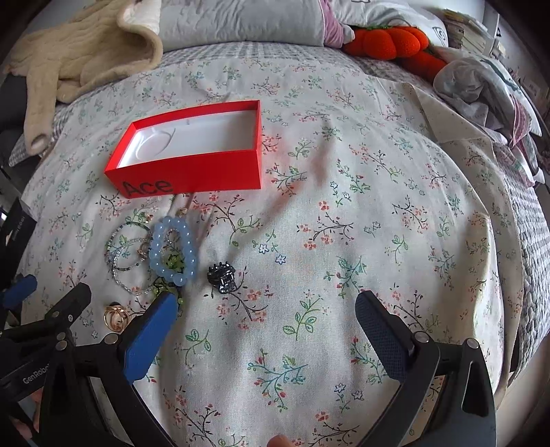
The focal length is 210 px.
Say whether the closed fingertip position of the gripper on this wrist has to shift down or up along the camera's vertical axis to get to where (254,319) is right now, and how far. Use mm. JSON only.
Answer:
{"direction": "down", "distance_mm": 33}

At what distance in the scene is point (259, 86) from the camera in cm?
36.2

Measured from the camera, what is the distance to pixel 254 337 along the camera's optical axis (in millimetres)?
152

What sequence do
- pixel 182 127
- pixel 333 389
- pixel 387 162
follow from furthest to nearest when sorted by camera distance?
pixel 387 162, pixel 182 127, pixel 333 389

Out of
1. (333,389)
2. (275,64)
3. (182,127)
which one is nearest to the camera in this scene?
(333,389)

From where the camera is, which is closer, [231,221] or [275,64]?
[231,221]

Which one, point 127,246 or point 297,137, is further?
point 297,137

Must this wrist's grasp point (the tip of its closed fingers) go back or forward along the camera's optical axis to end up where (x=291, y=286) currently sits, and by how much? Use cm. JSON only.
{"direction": "forward", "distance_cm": 4.9}

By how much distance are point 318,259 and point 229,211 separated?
0.319ft

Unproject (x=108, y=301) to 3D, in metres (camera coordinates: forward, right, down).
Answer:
(0.164, -0.167, 0.071)

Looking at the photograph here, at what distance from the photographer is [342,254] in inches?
7.54

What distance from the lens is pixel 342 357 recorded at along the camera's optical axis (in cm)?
14.6

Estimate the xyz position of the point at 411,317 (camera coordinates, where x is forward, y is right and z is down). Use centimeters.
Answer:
(15.9, 13.9, 8.3)

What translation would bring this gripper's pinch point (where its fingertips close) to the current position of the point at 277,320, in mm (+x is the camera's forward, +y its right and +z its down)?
(31, 5, 35)

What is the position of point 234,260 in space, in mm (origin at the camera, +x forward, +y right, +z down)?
(186, -31, 25)

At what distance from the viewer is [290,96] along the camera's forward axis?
35.9cm

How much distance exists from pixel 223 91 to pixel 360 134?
286mm

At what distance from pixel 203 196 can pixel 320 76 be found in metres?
0.37

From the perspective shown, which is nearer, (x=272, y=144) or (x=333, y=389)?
(x=333, y=389)

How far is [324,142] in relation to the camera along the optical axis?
0.853 ft

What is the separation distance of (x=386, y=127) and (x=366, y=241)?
0.24 metres

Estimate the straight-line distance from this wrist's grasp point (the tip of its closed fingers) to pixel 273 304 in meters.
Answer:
0.04

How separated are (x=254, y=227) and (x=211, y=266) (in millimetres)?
54

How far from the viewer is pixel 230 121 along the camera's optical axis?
0.725ft

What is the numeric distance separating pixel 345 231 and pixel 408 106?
39.0 centimetres

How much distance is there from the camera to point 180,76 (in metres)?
0.35

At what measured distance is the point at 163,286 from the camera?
178 mm
